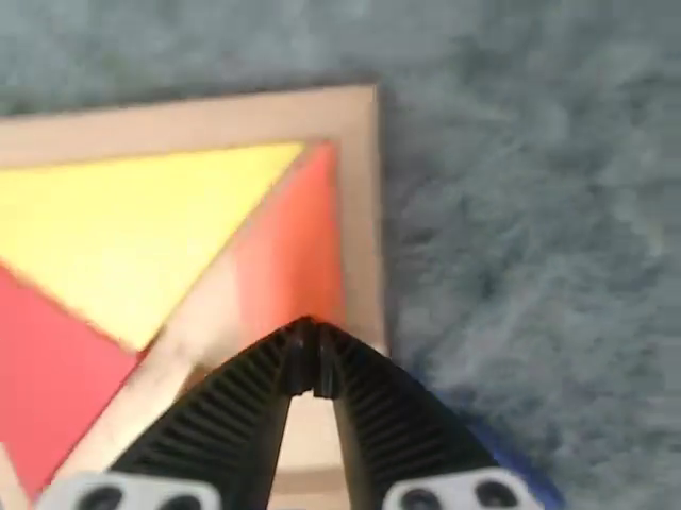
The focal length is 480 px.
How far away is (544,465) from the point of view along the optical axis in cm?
14.7

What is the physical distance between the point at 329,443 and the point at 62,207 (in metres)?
0.095

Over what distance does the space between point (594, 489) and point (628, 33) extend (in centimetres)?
13.0

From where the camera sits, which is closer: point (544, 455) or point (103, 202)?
point (103, 202)

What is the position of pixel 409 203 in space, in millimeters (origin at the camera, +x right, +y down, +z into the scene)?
(18, -11, 118)

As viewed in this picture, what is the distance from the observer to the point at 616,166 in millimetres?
111

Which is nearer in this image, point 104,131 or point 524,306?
point 104,131

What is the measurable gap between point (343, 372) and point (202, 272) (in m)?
0.043

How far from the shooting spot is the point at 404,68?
0.106m

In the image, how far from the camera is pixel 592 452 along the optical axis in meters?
0.144

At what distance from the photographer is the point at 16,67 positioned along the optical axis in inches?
4.29

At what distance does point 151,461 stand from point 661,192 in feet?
0.398

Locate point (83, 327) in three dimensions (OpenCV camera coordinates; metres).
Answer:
(-0.065, 0.020, 0.126)

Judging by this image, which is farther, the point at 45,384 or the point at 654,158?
the point at 45,384

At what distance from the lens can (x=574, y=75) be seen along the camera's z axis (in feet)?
0.342

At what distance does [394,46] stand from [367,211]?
0.036m

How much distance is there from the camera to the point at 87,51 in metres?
0.107

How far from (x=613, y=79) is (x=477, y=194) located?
0.121ft

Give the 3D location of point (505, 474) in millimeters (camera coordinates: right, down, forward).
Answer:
(27, 36, 77)

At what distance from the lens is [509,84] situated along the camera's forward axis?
0.347 ft

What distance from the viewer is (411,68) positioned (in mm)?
106
